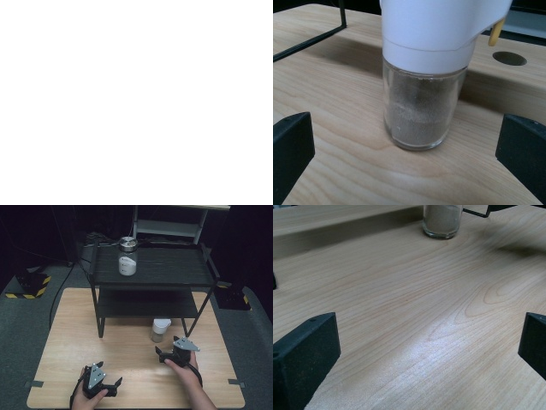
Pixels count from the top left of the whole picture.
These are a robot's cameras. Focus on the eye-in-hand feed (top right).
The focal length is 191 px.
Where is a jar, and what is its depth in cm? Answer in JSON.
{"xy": [425, 86], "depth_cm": 11.4}
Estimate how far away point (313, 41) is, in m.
0.302
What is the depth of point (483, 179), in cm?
13.3
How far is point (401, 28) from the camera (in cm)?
9.4
